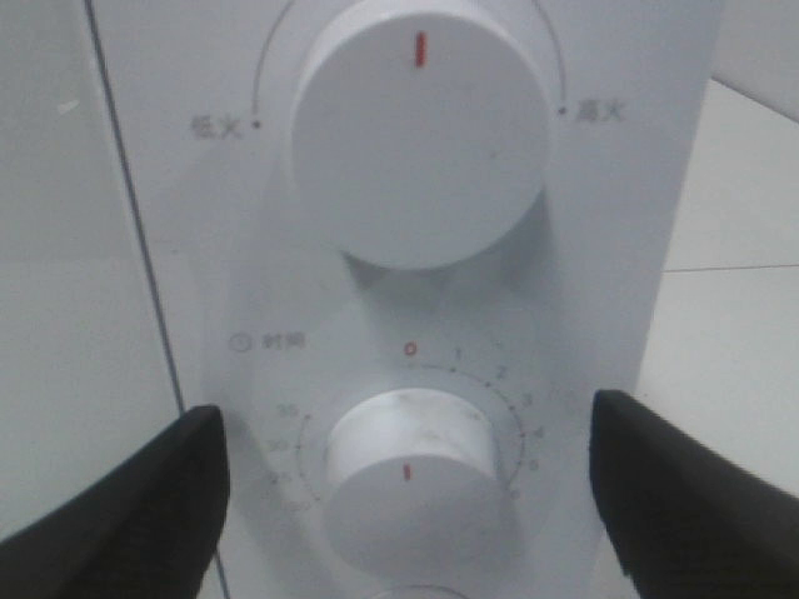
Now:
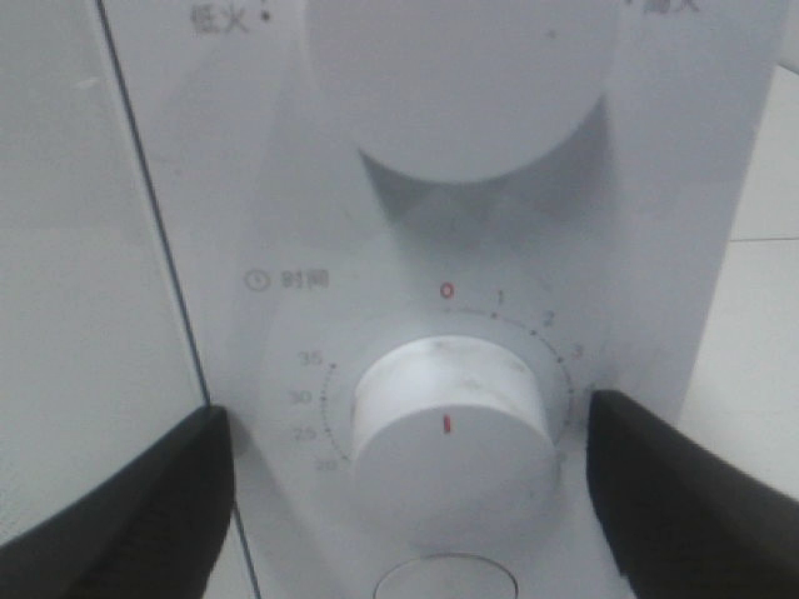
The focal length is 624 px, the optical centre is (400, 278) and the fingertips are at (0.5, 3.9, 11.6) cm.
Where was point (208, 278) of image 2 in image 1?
[196, 340]
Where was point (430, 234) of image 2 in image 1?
[396, 301]
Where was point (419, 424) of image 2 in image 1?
[382, 473]
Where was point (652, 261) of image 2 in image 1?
[590, 320]
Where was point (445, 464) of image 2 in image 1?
[406, 508]
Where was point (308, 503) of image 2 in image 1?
[284, 542]
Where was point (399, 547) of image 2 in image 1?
[369, 580]
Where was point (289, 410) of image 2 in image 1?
[268, 457]
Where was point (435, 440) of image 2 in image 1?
[397, 487]
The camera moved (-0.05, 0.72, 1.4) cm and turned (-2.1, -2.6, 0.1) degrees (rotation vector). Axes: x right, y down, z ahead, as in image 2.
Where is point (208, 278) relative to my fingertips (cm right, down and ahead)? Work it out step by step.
Match in image 1: (196, 340)
Lens distortion: small
Corrected for the turn = (196, 340) rotated by (2.1, 2.6, -0.1) degrees = (228, 317)
Shift in y = 317 - 278 = 39 px
Pixels from centre = 317 - 278 = 39 px
Depth = (focal length · move down - pixels from centre · move ahead) / shift = (624 · 0.72 - 39 · 1.4) / 39 = (449.28 - 54.6) / 39 = 394.68 / 39 = 10.1 cm
Right of the camera = (x - centre x) · depth / focal length = (208 - 400) · 10.1 / 624 = -3.1 cm
Down from the camera = (y - centre y) · depth / focal length = (278 - 278) · 10.1 / 624 = 0.0 cm
Offset = (right, down, depth) - fingertips = (-3.1, 0.0, 10.1) - (0.5, 3.9, 11.6) = (-3.6, -3.9, -1.5) cm
Between the fingers? no
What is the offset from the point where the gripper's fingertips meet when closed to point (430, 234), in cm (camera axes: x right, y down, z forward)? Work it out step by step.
Match in image 1: (396, 301)
Lens distortion: small
Corrected for the turn = (396, 301) rotated by (2.1, 2.6, -0.1) degrees = (424, 278)
Shift in y = 278 - 234 = 44 px
Pixels from centre = 278 - 278 = 0 px
Depth = (focal length · move down - pixels from centre · move ahead) / shift = (624 · 0.72 - 0 · 1.4) / 44 = (449.28 - 0) / 44 = 449.28 / 44 = 10.2 cm
Right of the camera = (x - centre x) · depth / focal length = (430 - 400) · 10.2 / 624 = 0.5 cm
Down from the camera = (y - centre y) · depth / focal length = (234 - 278) · 10.2 / 624 = -0.7 cm
Offset = (right, down, depth) - fingertips = (0.5, -0.7, 10.2) - (0.5, 3.9, 11.6) = (0.0, -4.6, -1.4) cm
Between the fingers? no
